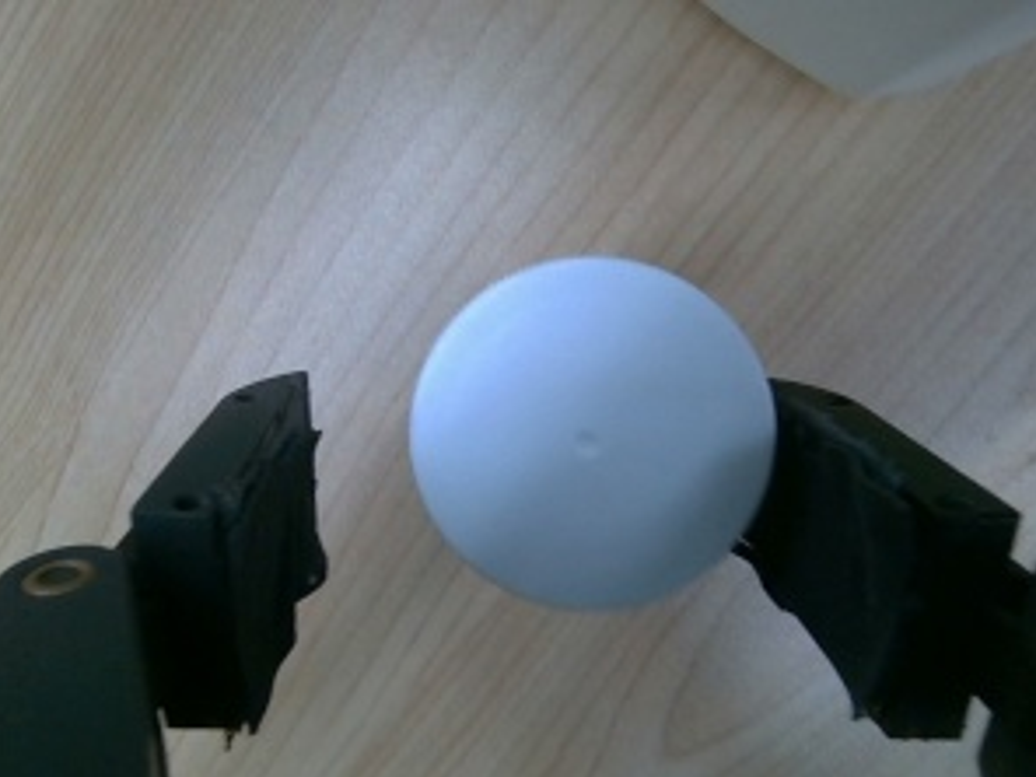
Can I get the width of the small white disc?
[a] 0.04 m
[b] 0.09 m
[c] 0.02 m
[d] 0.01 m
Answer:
[a] 0.04 m
